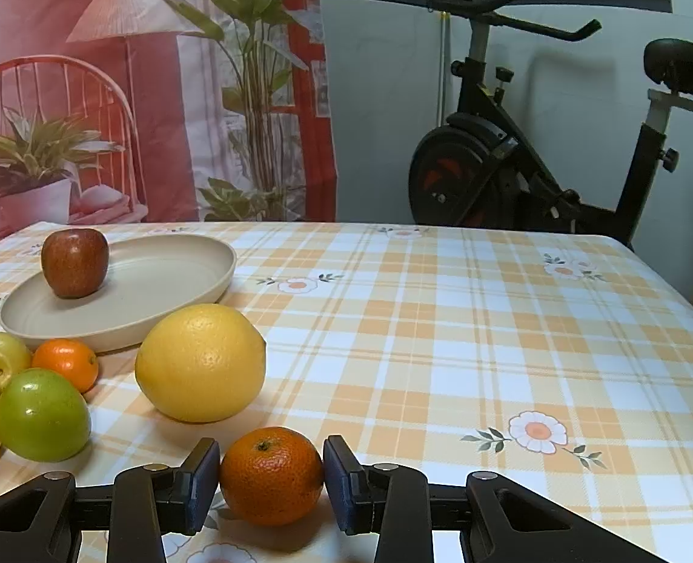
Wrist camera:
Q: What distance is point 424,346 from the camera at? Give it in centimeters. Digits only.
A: 27.0
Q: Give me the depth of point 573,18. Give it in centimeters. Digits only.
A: 110.2
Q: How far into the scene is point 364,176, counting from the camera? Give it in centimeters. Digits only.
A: 162.7
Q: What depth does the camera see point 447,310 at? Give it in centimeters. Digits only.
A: 31.4
